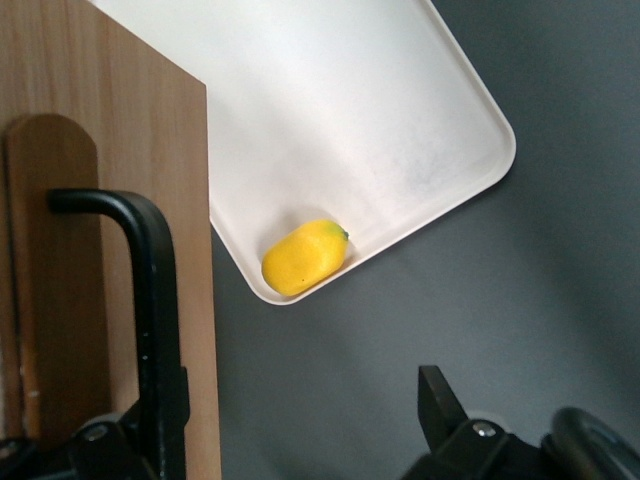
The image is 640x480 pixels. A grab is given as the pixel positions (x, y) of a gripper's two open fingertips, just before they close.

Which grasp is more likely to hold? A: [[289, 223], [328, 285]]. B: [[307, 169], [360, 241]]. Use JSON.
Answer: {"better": "A", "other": "slips"}

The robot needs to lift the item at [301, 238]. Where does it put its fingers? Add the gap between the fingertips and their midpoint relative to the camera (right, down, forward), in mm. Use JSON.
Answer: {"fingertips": [[287, 222], [329, 287]], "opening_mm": 70, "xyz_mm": [-15, 13, 349]}

